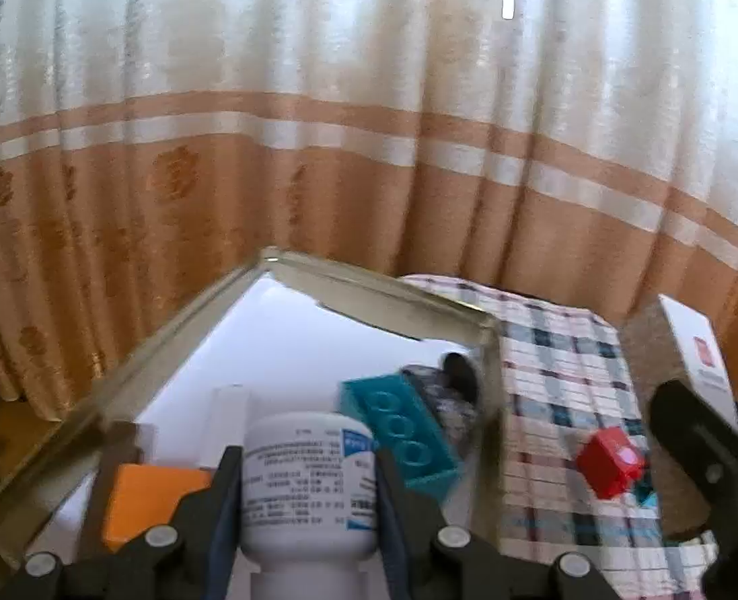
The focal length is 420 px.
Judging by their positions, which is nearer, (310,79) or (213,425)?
(213,425)

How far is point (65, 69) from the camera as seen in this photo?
40.3cm

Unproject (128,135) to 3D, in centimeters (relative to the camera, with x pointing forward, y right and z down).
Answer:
(45.0, -30.6, -23.2)

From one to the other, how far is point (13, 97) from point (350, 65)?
1.870 ft

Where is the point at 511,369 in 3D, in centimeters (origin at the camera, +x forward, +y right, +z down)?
(33.9, 12.5, 5.7)

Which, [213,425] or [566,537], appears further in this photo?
[566,537]

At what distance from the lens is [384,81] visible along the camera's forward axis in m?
0.424

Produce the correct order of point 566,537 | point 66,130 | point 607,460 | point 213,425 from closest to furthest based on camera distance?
point 213,425 < point 566,537 < point 607,460 < point 66,130

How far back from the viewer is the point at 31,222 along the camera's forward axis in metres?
0.557

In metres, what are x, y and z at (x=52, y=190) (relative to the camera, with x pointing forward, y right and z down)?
(0.559, -0.549, -0.221)

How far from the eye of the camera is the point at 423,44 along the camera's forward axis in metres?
0.386

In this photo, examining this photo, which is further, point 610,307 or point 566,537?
point 610,307

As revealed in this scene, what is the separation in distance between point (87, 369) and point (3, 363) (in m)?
0.269

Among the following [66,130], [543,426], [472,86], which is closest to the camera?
[543,426]

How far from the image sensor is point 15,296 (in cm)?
60.2

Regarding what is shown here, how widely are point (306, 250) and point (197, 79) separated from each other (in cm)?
28.5

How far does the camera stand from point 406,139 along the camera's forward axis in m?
0.440

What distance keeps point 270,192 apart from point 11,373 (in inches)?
34.11

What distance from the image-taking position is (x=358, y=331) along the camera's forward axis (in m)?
0.324

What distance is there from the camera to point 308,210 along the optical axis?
1.708 feet

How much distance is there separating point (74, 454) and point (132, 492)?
0.051 metres

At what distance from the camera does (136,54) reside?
1.280 ft

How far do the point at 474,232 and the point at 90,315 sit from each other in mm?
628
